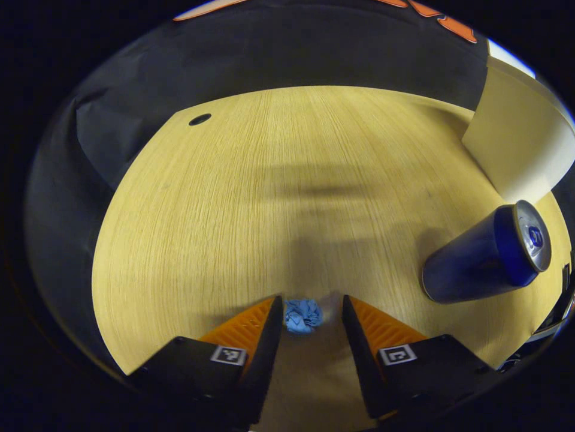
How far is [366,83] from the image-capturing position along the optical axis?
1.028 feet

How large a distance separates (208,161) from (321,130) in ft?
0.55

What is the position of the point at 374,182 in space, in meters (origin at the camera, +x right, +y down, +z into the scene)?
(0.095, -0.043, 0.192)

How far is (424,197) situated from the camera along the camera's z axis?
0.17m

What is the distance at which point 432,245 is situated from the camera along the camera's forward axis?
145 mm

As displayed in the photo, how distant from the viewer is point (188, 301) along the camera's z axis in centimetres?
14.5

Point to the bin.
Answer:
(517, 144)

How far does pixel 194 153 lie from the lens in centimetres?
25.4

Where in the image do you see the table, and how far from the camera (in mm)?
(299, 180), 202 mm

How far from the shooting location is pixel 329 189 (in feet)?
0.63

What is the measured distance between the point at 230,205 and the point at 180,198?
0.07m

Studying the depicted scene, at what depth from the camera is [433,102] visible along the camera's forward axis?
0.31m

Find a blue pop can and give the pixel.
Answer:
(484, 255)

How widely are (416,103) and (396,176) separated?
31.8cm

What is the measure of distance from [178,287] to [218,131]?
0.27 m

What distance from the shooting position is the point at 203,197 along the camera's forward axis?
0.21 m

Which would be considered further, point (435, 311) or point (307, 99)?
point (307, 99)

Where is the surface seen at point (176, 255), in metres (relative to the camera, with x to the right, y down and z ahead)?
(-0.115, 0.044, 0.171)

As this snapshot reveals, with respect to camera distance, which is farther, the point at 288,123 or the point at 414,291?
the point at 288,123

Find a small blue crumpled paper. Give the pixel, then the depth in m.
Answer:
[302,315], 0.122 m
